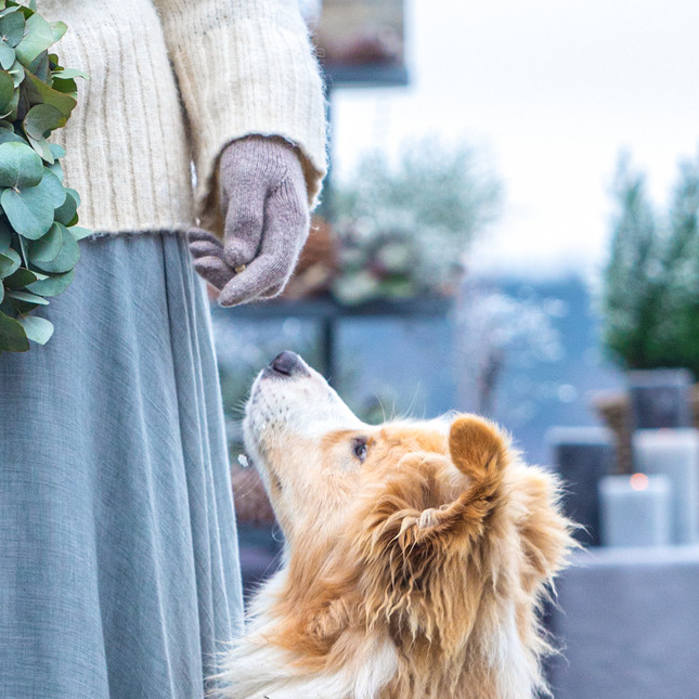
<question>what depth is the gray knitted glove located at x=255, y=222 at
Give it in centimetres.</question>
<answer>The depth is 125.7 centimetres.</answer>
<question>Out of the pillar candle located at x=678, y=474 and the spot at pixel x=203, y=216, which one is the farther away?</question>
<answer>The pillar candle located at x=678, y=474 is the more distant one.</answer>
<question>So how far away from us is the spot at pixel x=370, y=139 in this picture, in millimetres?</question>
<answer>Looks like 2806 millimetres.</answer>
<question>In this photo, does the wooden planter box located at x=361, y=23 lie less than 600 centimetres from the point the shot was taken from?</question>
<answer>Yes.</answer>
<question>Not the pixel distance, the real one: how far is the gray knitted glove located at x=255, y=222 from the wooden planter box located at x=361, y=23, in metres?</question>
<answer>Around 1.444 metres, point to point.</answer>
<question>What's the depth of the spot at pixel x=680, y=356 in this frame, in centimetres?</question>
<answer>The camera is 283.7 centimetres from the spot at pixel x=680, y=356.</answer>
